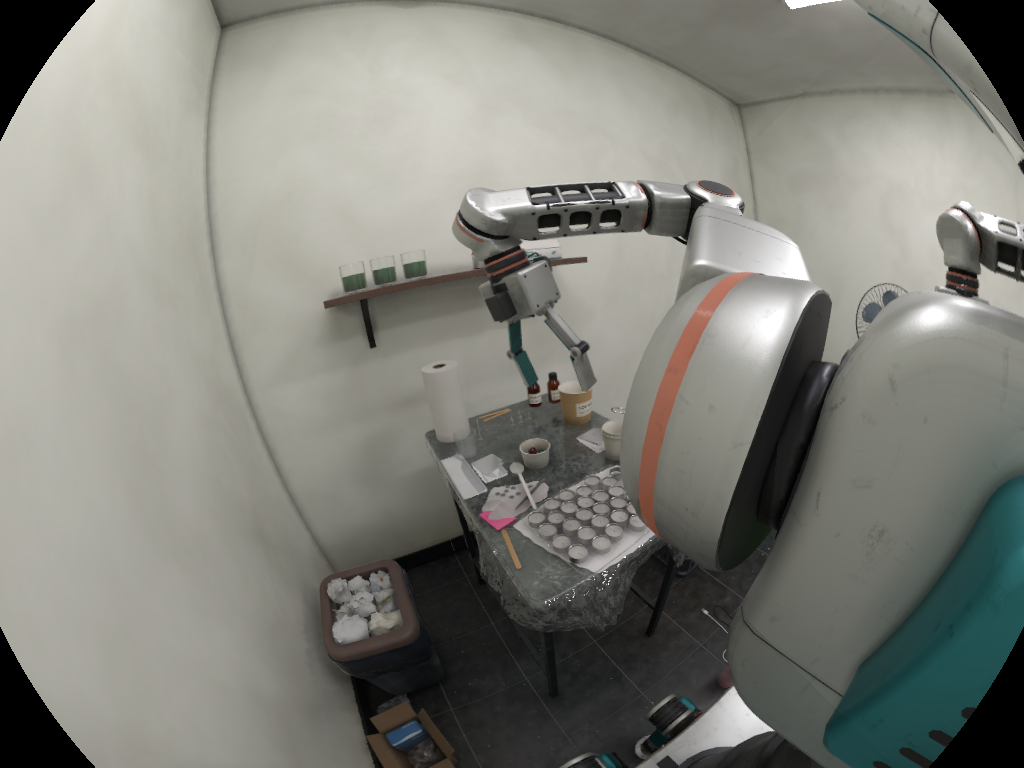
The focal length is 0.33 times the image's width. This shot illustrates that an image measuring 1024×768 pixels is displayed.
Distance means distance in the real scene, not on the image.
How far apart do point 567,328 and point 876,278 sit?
2.660m

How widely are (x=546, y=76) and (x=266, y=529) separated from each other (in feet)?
6.829

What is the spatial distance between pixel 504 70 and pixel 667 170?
1057 mm

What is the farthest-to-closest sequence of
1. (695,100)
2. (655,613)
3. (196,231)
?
(695,100)
(655,613)
(196,231)

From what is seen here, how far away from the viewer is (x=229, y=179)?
0.731 meters

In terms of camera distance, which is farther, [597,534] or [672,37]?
[672,37]

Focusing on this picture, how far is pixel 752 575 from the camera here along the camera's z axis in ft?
3.559

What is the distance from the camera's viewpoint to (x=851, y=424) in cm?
7.3

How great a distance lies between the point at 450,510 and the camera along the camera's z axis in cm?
148.8

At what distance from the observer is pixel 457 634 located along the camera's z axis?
1113mm

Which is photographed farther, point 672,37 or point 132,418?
point 672,37

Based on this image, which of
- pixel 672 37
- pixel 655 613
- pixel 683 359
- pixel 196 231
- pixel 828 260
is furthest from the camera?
pixel 828 260

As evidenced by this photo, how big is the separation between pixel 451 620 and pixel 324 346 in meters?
1.200

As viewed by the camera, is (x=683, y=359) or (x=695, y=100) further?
(x=695, y=100)

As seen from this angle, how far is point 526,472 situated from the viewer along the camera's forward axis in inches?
32.95

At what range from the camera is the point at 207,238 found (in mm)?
739

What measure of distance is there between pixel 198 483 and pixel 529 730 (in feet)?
3.944

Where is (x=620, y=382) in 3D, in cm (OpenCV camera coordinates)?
(57.6, -0.8, 175.2)

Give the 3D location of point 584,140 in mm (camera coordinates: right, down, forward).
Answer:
(335, -1126, 1277)

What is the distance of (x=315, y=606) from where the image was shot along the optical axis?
0.891 m

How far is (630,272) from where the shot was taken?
159.0cm

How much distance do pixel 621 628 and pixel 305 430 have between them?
143.0cm

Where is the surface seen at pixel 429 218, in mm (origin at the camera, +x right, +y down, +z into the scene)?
(-298, -598, 1111)
